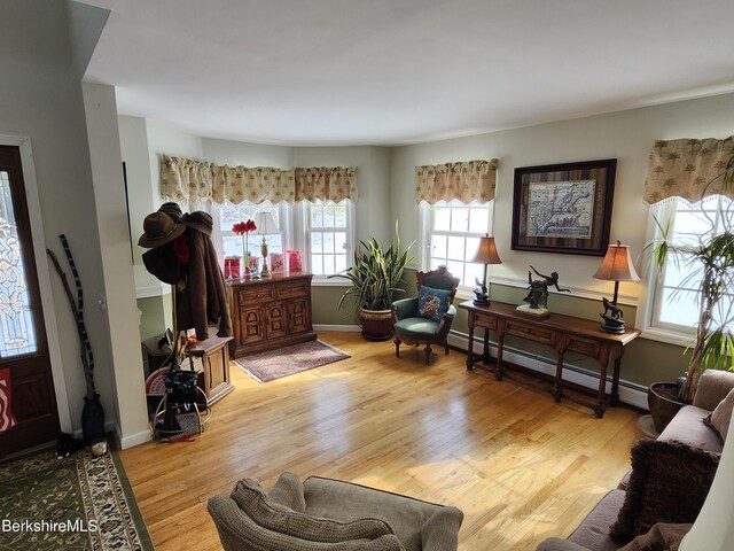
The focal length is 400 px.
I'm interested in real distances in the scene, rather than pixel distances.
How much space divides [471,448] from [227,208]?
3637mm

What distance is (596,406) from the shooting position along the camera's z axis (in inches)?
124

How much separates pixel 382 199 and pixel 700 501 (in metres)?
4.36

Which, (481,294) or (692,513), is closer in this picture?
(692,513)

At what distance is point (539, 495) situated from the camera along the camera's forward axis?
2.29 m

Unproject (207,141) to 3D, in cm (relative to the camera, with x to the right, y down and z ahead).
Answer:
(-178, -149, 439)

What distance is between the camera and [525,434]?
2.91 metres

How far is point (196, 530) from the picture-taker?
6.68 ft

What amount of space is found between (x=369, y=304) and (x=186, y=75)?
10.6 ft

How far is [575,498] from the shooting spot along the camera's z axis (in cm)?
226

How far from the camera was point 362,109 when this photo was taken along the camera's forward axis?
10.4ft

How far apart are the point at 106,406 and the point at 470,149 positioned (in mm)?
4074

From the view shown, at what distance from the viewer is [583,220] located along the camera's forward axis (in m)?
3.46

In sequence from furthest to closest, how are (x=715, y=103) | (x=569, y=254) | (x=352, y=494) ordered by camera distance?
(x=569, y=254)
(x=715, y=103)
(x=352, y=494)

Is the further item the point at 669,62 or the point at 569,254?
the point at 569,254

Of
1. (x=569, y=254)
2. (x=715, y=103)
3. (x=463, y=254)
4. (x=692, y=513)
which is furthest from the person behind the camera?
(x=463, y=254)

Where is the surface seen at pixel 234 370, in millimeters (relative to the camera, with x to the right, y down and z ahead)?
(-1365, 975, 4074)

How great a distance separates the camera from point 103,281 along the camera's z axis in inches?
100

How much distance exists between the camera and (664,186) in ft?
9.61

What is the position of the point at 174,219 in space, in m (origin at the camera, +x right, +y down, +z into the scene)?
(-1.26, -0.37, 2.60)

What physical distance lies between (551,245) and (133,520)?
3713mm

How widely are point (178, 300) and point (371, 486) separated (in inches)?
69.4

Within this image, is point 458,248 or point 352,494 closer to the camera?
point 352,494
